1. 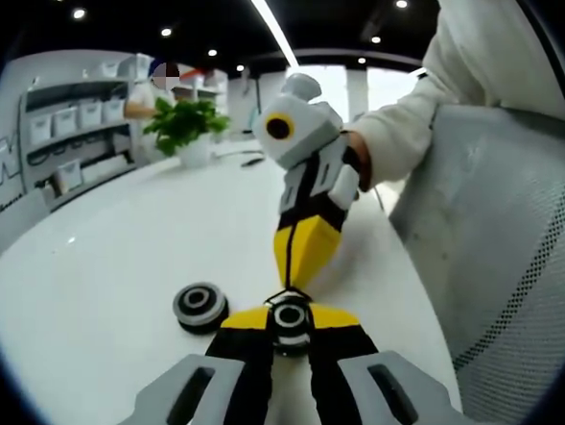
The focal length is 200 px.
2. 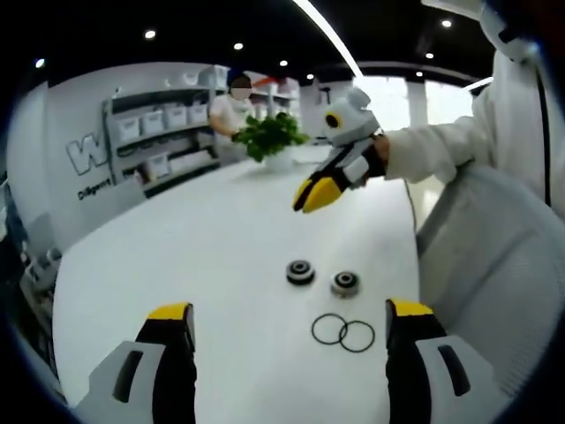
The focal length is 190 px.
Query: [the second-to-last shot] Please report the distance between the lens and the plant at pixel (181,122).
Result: Roughly 63.1 centimetres
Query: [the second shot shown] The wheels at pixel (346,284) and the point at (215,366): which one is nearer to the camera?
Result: The point at (215,366)
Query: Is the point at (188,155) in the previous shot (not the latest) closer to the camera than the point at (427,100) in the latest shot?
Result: Yes
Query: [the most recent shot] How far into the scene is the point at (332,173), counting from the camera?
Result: Roughly 22.3 centimetres
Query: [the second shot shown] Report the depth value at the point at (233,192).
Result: Roughly 70.8 centimetres
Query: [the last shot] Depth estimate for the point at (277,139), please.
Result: Roughly 82.1 centimetres
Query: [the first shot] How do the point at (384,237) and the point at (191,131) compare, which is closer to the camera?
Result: The point at (384,237)
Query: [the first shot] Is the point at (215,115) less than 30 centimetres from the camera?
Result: No
